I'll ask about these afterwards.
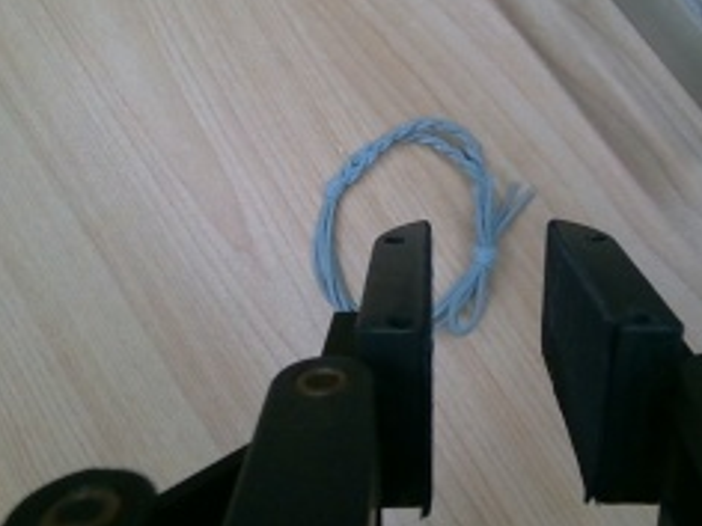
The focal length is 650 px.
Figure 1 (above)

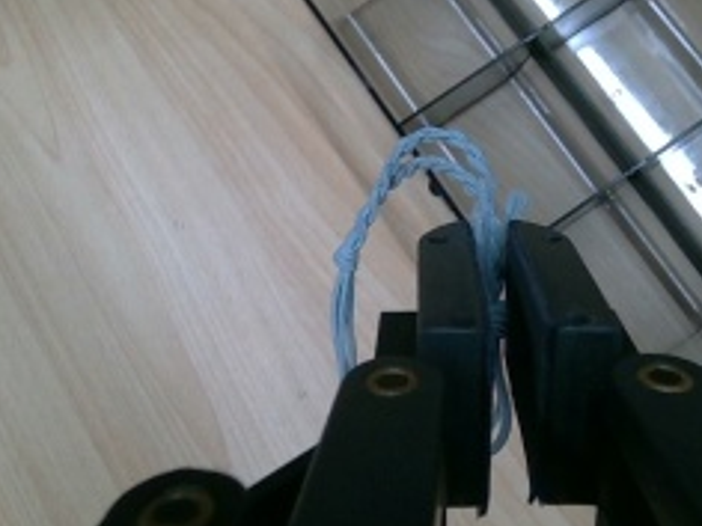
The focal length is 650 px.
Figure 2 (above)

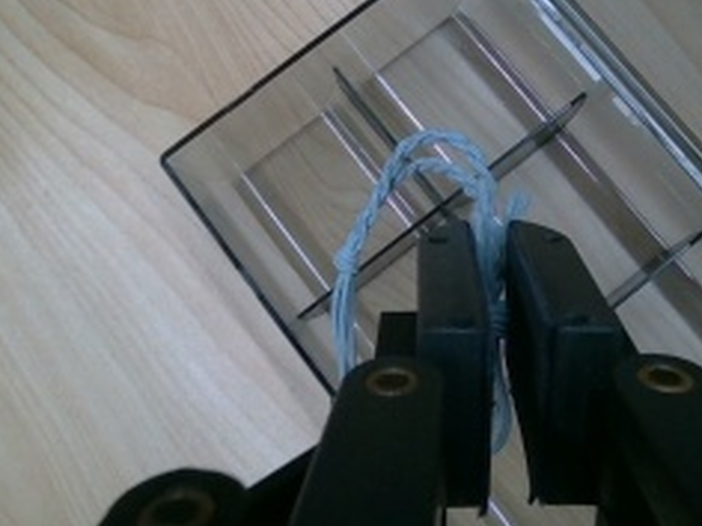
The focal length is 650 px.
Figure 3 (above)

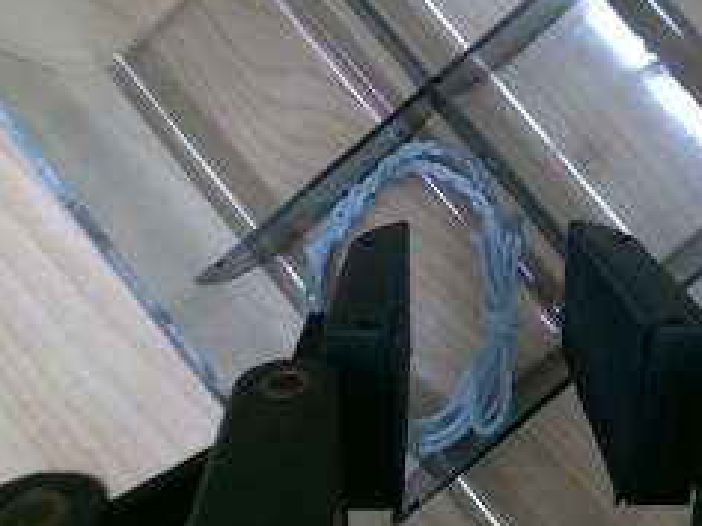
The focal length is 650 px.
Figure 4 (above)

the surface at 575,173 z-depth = 13.8 centimeters.
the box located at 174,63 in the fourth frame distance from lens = 15.5 centimeters.
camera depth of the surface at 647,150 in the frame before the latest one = 22.0 centimeters.
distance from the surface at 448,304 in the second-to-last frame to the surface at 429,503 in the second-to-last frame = 3.1 centimeters.
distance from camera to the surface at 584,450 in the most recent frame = 14.0 centimeters.
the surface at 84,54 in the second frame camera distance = 27.8 centimeters.
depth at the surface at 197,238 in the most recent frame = 15.7 centimeters.
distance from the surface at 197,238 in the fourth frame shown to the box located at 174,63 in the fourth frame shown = 4.2 centimeters.
